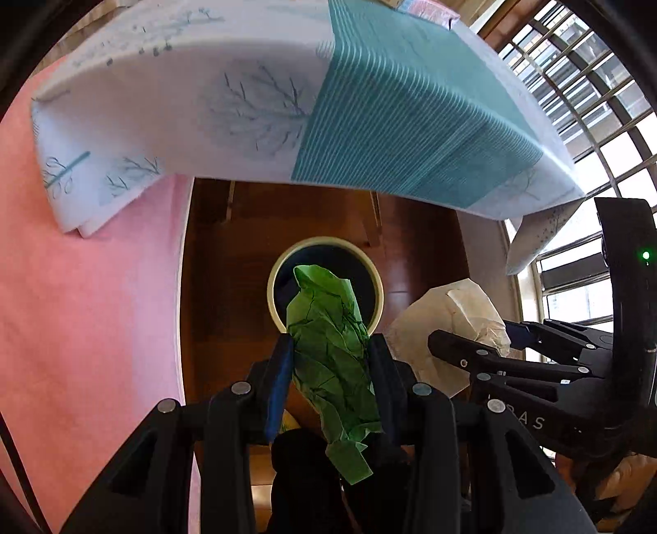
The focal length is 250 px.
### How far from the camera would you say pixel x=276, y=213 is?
761 mm.

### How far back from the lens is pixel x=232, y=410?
63 mm.

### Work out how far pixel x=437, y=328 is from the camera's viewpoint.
157 mm.

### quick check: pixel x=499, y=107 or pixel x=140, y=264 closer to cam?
Pixel x=499, y=107.

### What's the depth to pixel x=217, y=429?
55 mm.

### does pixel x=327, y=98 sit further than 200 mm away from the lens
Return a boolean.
False

